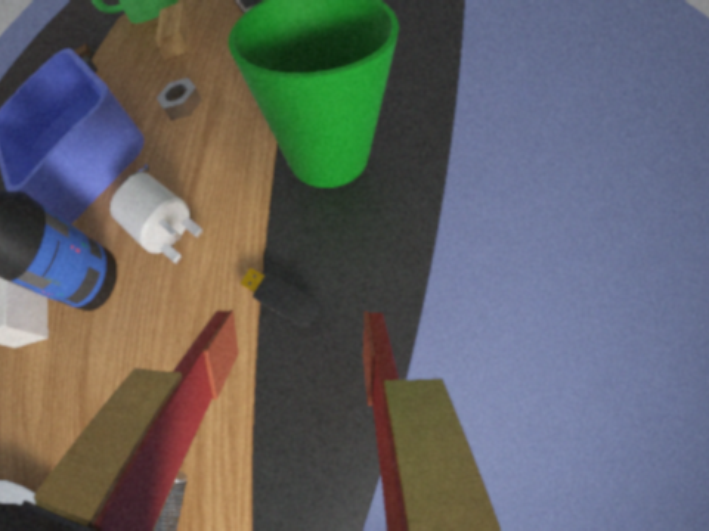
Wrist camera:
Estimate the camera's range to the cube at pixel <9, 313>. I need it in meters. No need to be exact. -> 0.17
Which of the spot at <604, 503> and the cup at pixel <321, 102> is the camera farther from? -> spot at <604, 503>
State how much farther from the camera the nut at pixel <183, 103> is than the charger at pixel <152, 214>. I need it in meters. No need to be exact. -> 0.06
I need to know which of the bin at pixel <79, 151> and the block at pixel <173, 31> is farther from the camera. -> block
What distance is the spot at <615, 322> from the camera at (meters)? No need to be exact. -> 1.07
